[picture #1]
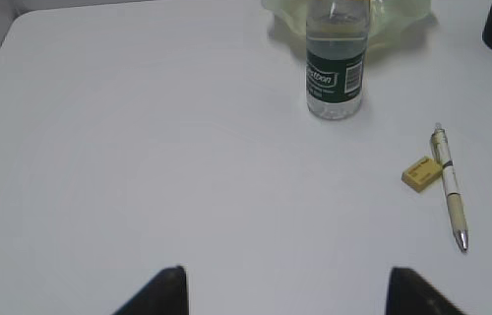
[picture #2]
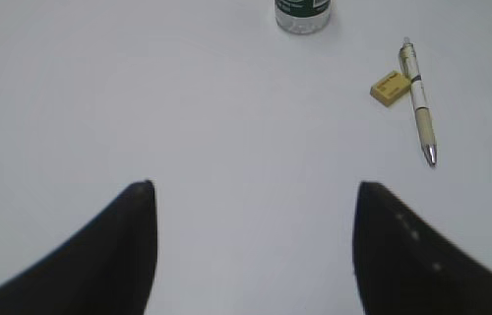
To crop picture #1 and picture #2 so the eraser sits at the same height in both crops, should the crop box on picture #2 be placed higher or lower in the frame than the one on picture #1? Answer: higher
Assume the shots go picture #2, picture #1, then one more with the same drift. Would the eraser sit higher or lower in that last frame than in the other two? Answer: lower
